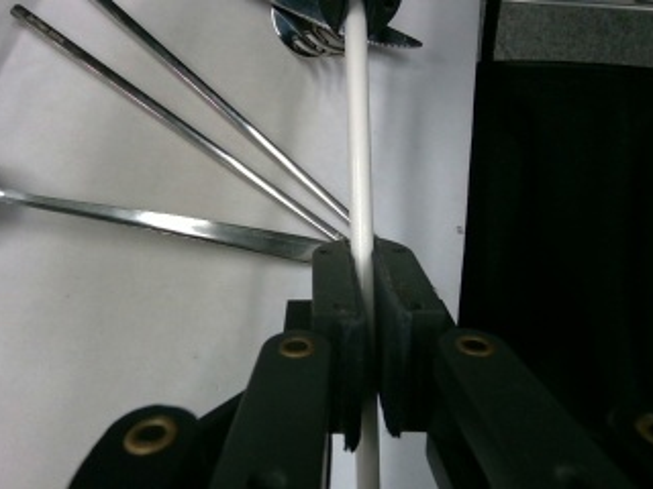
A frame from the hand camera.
Going straight from pixel (394,327) to the thin white stick at pixel (358,153) covers 46 mm.
The thin white stick at pixel (358,153) lies at roughly 107 mm from the camera.
Taking depth into account, pixel (215,172) and pixel (119,88) are 65 mm apart.
Between pixel (474,78) and pixel (558,198), the distance is 88 mm.
Seen from the camera, pixel (54,430) lies at a depth of 147 mm.
The distance between the lens and pixel (394,327) is 79 mm.
